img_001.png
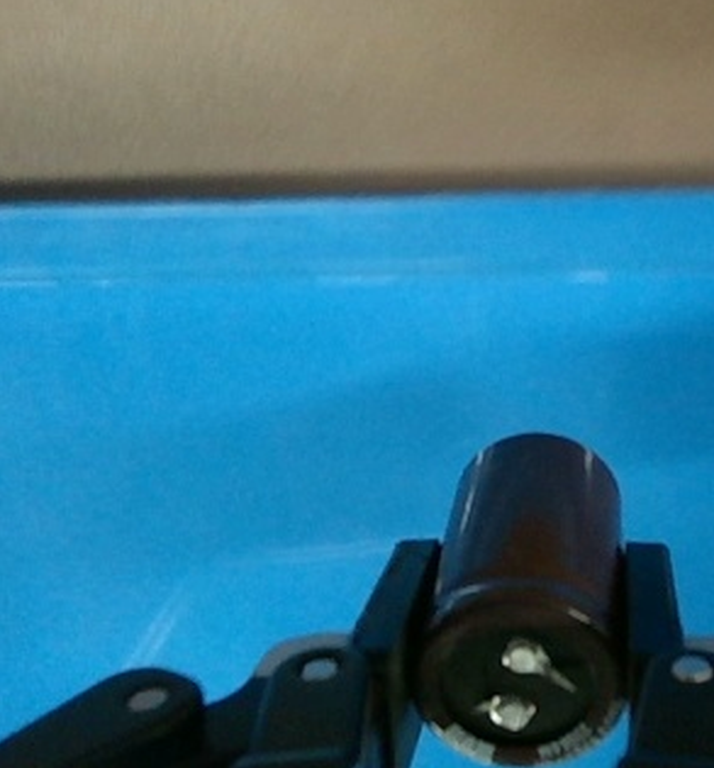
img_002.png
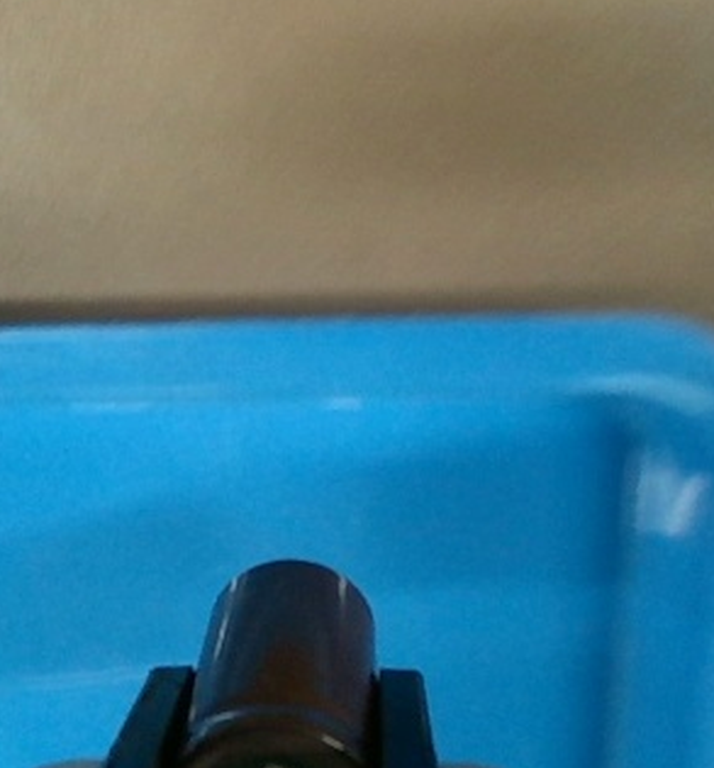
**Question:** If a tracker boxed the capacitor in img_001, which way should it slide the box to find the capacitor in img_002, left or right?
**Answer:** left

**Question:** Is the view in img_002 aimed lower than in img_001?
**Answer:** no

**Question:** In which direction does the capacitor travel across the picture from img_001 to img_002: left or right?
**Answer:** left

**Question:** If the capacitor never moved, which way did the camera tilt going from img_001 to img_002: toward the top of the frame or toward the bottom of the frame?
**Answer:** toward the top of the frame

